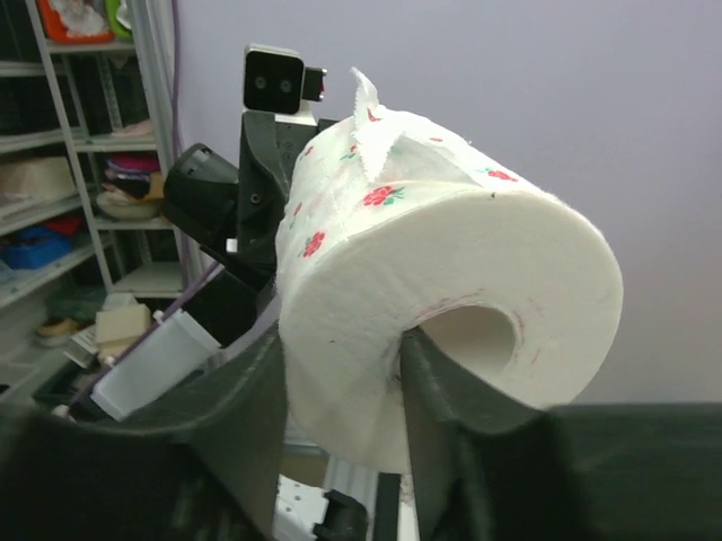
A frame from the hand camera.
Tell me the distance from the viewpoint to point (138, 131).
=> 221.2 cm
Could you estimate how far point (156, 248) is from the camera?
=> 257.0 cm
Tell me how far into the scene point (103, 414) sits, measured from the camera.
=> 46.6 cm
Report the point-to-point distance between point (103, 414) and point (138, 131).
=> 212.9 cm
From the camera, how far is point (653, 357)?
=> 71.0 cm
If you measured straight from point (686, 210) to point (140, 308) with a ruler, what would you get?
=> 235.5 cm
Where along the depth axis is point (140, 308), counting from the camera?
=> 230.0 cm
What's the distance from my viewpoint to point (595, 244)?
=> 12.3 cm
